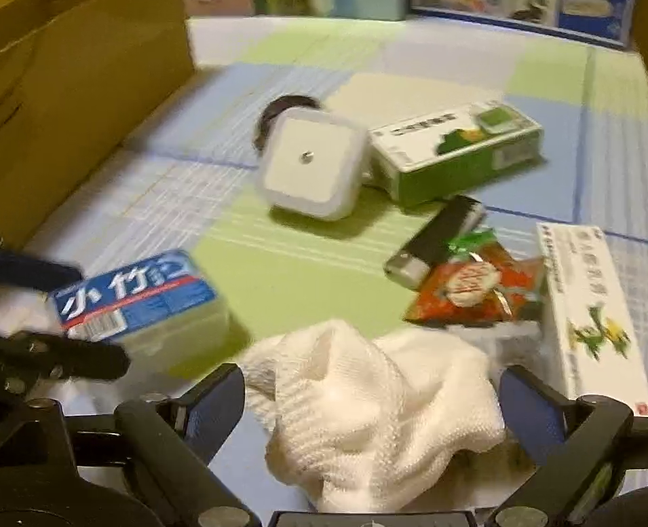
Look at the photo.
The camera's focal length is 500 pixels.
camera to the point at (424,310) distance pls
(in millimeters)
249 mm
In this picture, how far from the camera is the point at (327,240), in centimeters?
30.4 cm
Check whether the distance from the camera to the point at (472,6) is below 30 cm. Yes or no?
no
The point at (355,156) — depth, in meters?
0.294 m
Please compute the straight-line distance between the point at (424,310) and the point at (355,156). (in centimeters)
10.2 cm
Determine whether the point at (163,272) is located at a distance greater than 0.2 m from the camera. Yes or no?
yes
